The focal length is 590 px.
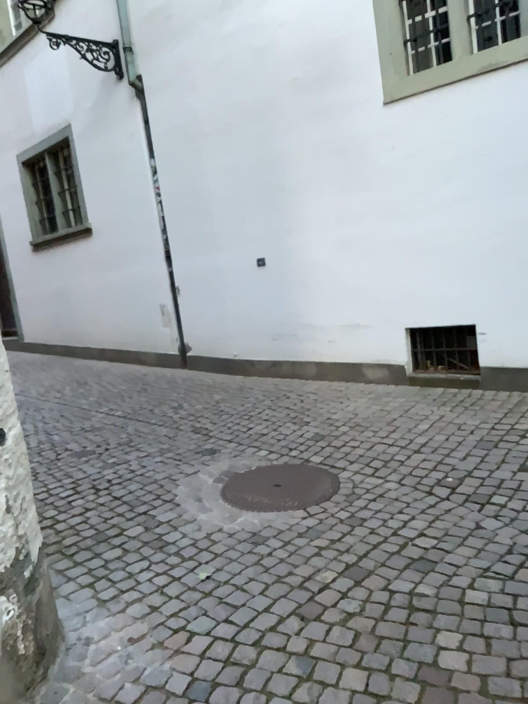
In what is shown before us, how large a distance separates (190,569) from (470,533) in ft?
4.26

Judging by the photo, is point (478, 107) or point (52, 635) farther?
point (478, 107)

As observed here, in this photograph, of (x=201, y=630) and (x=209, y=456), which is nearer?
(x=201, y=630)

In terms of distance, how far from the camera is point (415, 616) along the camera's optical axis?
7.11ft

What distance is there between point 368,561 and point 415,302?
2834 mm

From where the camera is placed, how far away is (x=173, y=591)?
2.50 meters

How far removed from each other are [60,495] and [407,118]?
12.5ft

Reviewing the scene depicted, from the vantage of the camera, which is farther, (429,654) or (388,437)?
(388,437)

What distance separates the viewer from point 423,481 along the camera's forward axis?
3.35m

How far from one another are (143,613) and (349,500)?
1.33 meters

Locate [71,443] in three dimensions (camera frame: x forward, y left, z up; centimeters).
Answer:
(472, 154, -79)

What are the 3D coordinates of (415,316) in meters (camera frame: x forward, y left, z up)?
(4.99, -1.29, 0.24)

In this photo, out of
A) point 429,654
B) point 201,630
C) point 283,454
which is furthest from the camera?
point 283,454

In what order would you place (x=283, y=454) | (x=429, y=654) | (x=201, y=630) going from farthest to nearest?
(x=283, y=454) → (x=201, y=630) → (x=429, y=654)

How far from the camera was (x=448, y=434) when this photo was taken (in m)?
3.95

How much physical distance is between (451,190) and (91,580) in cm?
372

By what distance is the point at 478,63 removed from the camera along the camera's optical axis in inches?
168

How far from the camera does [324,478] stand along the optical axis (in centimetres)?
361

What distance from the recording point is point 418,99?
15.1 ft

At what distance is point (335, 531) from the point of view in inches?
114

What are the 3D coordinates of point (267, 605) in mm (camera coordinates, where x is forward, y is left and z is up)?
(2334, -16, -1035)

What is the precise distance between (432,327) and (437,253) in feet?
2.00

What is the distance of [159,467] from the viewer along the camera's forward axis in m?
4.02
